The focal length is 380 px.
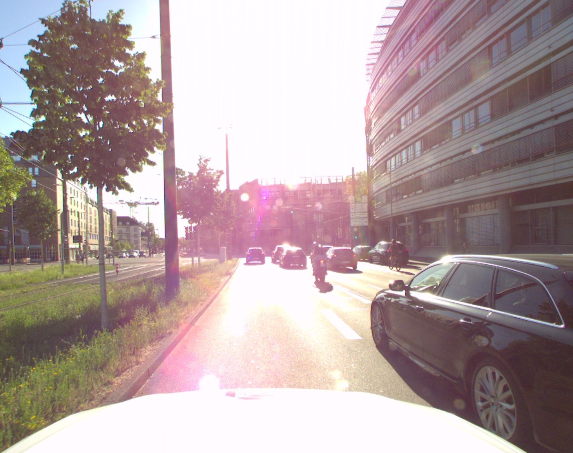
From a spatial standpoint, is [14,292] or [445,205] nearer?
[14,292]

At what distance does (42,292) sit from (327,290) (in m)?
12.0

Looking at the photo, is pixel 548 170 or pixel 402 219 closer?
pixel 548 170

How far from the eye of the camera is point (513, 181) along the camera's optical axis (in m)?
24.1

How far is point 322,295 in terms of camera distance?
11765 mm

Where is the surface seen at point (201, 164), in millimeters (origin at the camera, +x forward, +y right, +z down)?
(17190, -3970, -2760)

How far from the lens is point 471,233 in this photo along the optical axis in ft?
97.7

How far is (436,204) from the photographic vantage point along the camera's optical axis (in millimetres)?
32596

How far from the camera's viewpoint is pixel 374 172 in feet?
161

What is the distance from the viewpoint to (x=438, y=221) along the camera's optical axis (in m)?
34.7

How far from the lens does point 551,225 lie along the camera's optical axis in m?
23.2

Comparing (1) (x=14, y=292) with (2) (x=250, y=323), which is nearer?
(2) (x=250, y=323)

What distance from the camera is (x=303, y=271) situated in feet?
73.3

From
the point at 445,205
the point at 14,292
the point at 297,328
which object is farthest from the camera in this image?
the point at 445,205

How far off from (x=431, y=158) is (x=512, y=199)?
8.33 metres

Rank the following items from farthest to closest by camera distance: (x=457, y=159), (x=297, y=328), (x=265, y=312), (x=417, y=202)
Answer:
1. (x=417, y=202)
2. (x=457, y=159)
3. (x=265, y=312)
4. (x=297, y=328)

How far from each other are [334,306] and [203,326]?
12.1 ft

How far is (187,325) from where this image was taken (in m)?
6.83

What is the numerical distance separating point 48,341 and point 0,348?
1045 millimetres

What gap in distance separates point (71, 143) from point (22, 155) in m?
0.74

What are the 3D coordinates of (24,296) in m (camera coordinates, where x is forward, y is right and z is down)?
(14.14, -10.51, 2.75)

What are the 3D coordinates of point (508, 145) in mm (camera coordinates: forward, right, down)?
(24498, 13155, -4745)

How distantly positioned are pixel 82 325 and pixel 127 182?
277 cm
